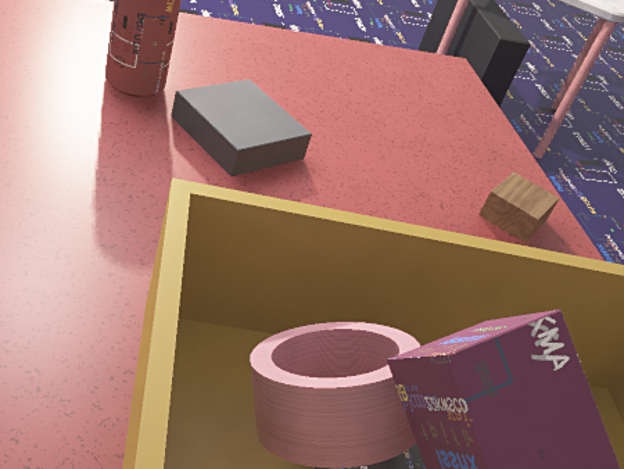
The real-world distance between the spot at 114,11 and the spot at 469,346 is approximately 56.1 cm.
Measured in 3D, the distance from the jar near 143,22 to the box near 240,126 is 13.7 cm.
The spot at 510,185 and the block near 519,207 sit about 3.8 cm from each other.
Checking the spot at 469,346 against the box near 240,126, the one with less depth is the spot at 469,346.
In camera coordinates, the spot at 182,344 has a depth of 58.5 cm.
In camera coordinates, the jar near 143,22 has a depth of 78.0 cm.
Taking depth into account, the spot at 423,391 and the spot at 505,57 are 195.4 cm apart.
